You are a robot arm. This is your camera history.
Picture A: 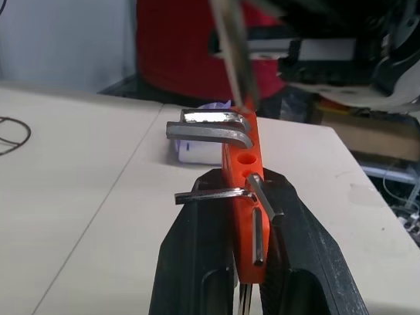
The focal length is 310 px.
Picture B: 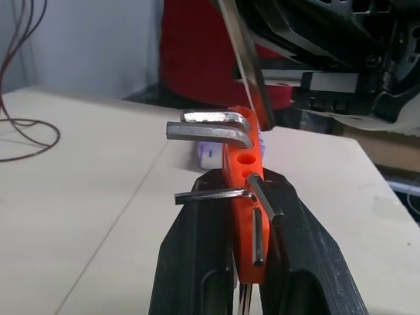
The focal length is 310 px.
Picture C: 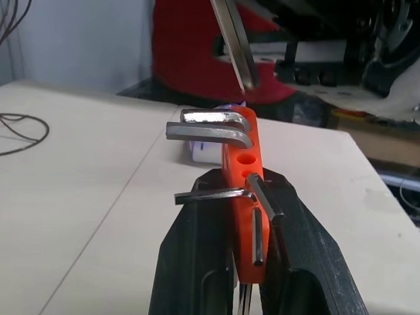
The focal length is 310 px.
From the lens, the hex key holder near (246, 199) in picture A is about 7.1 centimetres away.
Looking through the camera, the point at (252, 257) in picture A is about 6.6 centimetres away.
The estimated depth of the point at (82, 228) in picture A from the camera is 31.8 centimetres.
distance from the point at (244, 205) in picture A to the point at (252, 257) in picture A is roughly 1.2 centimetres
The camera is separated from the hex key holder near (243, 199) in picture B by 7.1 centimetres.
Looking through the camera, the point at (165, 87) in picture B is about 76.8 centimetres away.
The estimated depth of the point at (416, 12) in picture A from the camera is 10.4 centimetres.
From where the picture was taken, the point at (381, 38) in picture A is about 10.6 centimetres away.
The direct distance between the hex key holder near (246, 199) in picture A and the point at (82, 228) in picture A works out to 29.2 centimetres.
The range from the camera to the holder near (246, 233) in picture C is 6.7 centimetres.
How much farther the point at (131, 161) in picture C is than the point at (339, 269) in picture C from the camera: 37.7 centimetres.
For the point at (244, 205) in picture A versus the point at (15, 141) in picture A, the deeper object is the point at (15, 141) in picture A.
